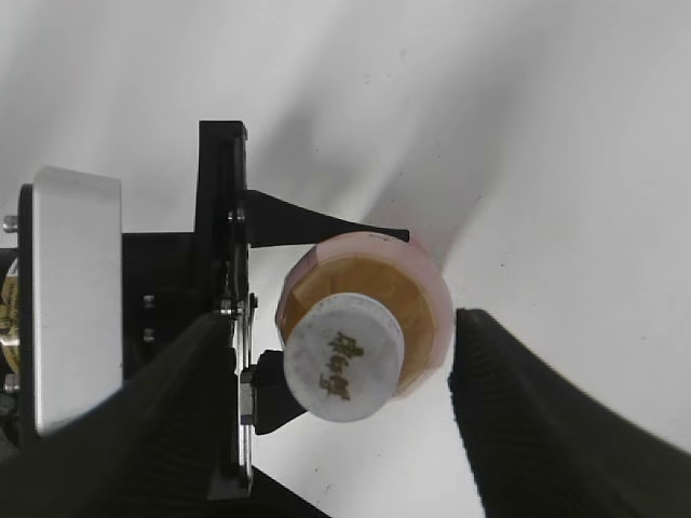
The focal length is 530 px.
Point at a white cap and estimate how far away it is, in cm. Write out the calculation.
Position in the image: (343, 350)
Opposite edges: (300, 403), (391, 313)
Apparent size = √((391 - 300)² + (403 - 313)²) = 128 px
Actual size ≈ 3.2 cm
Depth = focal length × actual size / apparent size = 530 × 3.2 / 128 = 13.2 cm
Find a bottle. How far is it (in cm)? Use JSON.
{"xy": [365, 312], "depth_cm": 13.2}
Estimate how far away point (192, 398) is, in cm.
9.3
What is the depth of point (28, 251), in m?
0.136
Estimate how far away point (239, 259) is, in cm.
21.5
